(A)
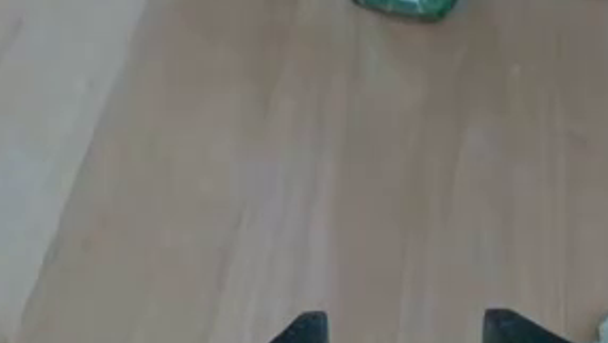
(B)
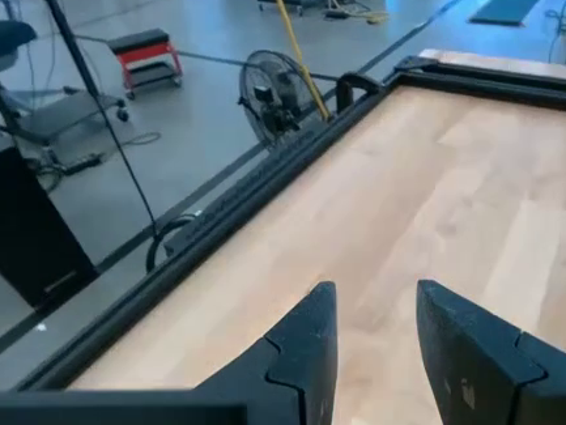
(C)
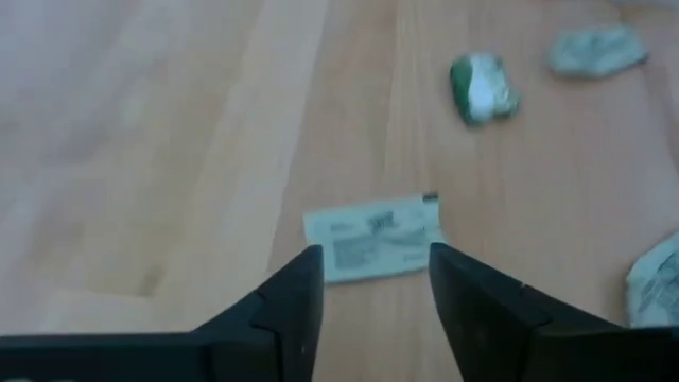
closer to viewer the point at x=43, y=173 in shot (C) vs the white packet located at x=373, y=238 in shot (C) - The white packet located at x=373, y=238 in shot (C).
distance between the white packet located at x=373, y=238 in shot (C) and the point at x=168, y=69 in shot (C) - 16.8 centimeters.
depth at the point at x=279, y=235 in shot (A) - 18.9 centimeters.
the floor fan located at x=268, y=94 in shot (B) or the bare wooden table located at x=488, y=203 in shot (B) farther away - The floor fan.
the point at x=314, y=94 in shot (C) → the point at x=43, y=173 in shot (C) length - 15.1 centimeters.
